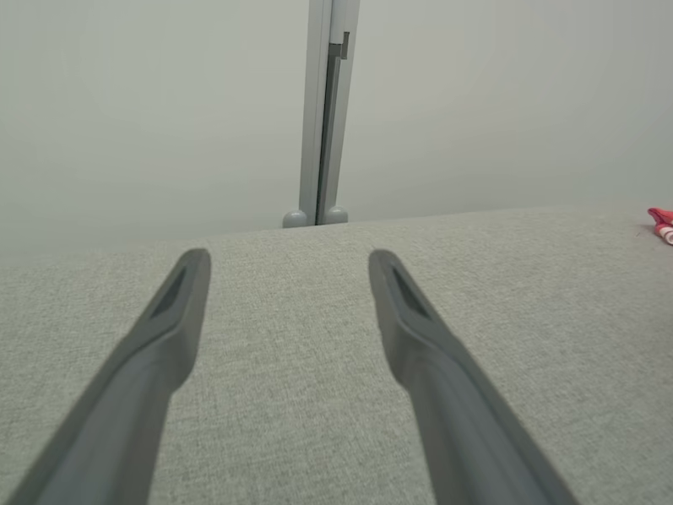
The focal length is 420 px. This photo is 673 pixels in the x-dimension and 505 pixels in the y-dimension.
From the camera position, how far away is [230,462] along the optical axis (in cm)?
16.8

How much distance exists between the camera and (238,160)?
1.969 feet

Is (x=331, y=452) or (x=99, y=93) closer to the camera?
(x=331, y=452)

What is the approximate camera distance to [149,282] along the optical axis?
0.908 ft

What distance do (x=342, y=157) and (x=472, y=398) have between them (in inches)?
24.04

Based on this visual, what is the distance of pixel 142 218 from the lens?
1.979 ft

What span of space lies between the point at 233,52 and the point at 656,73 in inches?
29.35

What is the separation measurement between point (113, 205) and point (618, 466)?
2.024 ft

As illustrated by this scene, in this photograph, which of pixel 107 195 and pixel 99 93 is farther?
pixel 107 195

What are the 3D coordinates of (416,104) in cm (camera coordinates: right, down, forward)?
(12.5, -23.2, 64.3)

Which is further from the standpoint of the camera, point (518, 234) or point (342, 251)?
point (518, 234)

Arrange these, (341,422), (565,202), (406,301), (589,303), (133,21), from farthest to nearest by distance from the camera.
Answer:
1. (565,202)
2. (133,21)
3. (589,303)
4. (341,422)
5. (406,301)

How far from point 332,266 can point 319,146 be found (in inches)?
14.68

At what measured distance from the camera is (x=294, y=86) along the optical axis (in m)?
0.568

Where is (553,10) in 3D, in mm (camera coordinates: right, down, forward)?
(330, -369, 627)

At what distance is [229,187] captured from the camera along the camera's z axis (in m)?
0.619

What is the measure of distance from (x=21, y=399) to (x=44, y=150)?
17.97 inches

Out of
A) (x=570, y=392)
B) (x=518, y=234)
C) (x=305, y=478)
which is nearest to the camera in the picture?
(x=305, y=478)

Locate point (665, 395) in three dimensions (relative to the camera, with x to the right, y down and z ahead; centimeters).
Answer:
(16.7, 7.3, 22.0)

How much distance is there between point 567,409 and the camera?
0.207 meters

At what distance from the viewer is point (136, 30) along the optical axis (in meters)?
0.472

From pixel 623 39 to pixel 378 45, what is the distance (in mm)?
436

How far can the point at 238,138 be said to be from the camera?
58.3cm
